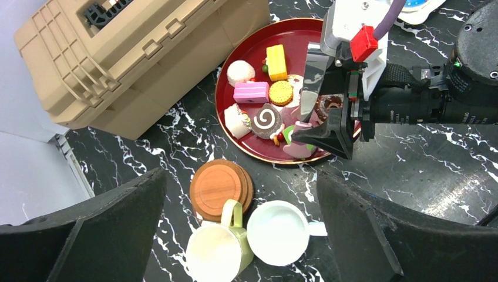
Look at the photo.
[request] If rows were numbered upward starting from the bottom edge, which of the pale yellow mug or the cookie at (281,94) would be in a higher-numbered row?
1. the pale yellow mug
2. the cookie
[reply] 2. the cookie
[request] When handing tools across in bottom-to-top image order, which of the pale yellow mug or the cookie passes over last?
1. the pale yellow mug
2. the cookie
[reply] 2. the cookie
